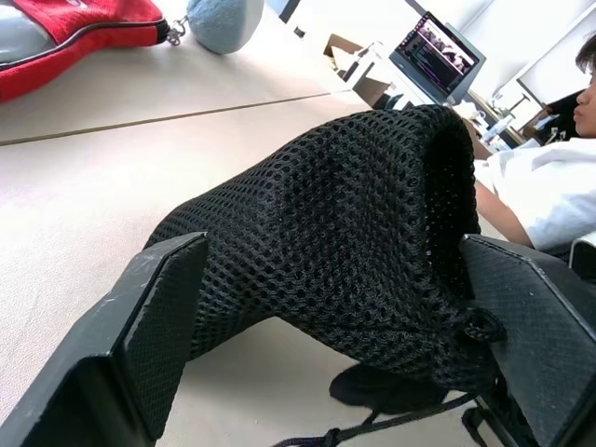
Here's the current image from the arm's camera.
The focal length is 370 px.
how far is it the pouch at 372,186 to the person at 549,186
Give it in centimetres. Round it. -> 78
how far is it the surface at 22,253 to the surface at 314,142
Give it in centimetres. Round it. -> 11
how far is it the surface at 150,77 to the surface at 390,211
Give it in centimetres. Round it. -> 23
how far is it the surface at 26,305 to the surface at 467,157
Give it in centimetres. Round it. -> 15
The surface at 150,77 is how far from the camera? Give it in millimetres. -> 259
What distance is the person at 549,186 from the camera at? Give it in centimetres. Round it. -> 72
